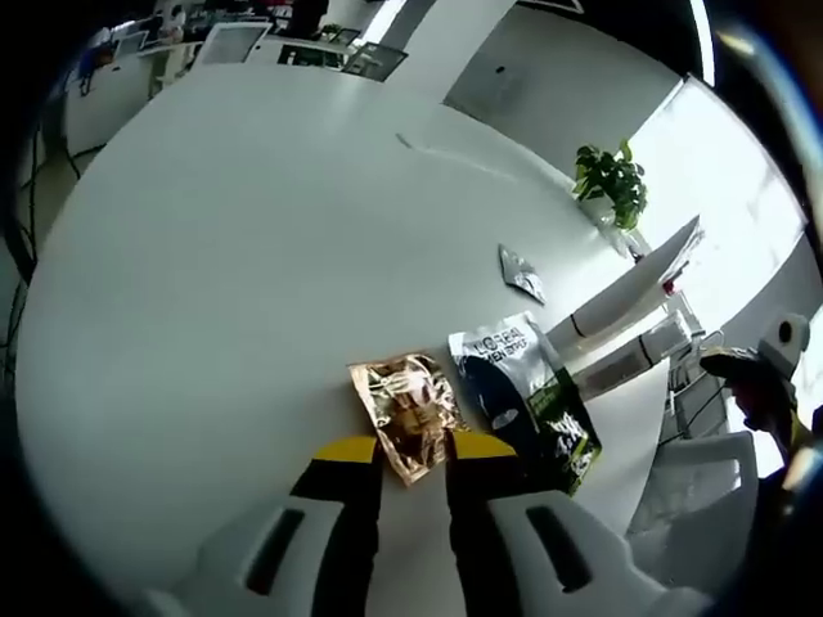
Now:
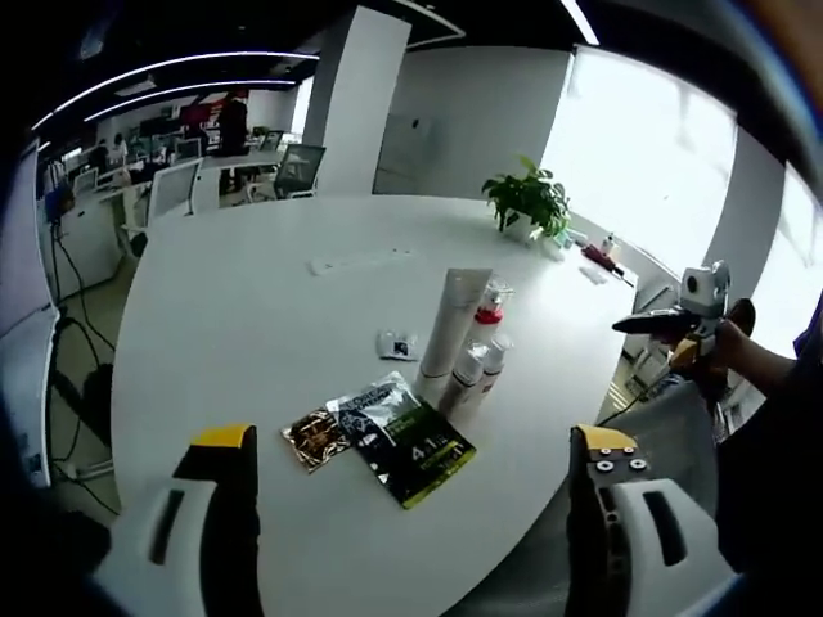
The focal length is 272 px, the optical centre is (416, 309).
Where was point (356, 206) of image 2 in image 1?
[440, 109]
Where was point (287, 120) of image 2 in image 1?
[363, 27]
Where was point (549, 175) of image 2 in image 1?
[640, 171]
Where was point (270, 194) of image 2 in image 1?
hidden
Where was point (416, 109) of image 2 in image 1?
[505, 58]
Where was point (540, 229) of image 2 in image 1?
[613, 218]
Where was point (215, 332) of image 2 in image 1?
[244, 163]
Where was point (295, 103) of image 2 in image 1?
[375, 15]
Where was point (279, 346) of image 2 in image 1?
[357, 210]
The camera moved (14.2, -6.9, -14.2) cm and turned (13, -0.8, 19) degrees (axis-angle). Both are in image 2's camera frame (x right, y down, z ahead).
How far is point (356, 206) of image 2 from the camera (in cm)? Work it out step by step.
Same point in image 1: (440, 109)
Lens distortion: too large to triangulate
Estimated depth ~ 99.5 cm
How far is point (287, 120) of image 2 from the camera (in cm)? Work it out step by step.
Same point in image 1: (363, 27)
Lens distortion: too large to triangulate
Estimated depth ~ 472.4 cm
